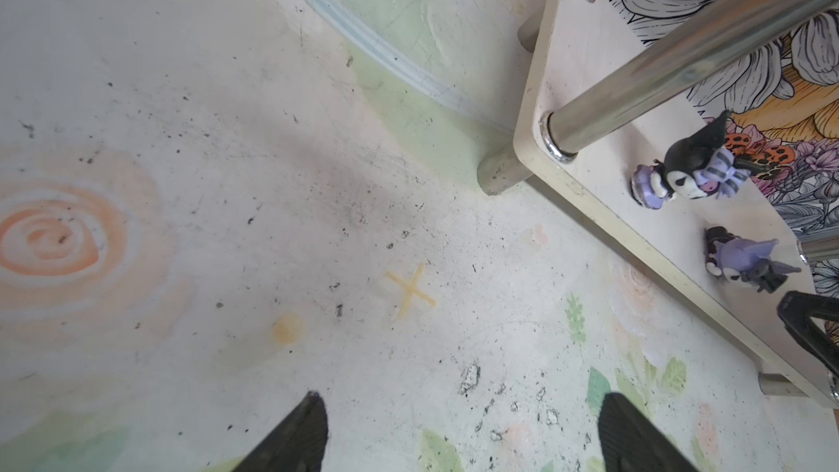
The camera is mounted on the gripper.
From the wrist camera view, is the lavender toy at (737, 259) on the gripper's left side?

no

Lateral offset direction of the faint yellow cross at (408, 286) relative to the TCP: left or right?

left

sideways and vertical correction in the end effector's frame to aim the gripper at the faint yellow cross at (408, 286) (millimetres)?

left: 30mm, down: 30mm

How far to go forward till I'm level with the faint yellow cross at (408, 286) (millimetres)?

around 95mm

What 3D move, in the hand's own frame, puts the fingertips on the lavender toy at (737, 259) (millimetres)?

right: 199mm, down: 49mm, forward: 148mm

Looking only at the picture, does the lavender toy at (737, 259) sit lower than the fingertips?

no

